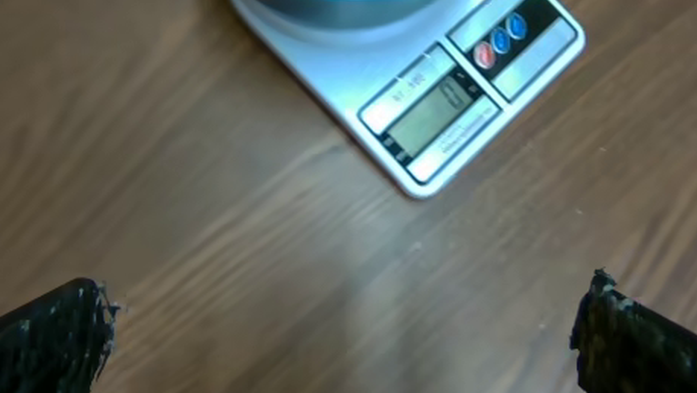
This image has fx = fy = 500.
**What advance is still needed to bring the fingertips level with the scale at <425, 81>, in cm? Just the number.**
19.8

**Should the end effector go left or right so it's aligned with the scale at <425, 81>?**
right

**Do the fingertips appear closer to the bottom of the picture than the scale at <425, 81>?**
yes

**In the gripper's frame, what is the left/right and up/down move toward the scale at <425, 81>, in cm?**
right by 4.5 / down by 2.6

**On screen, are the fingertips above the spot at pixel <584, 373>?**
yes

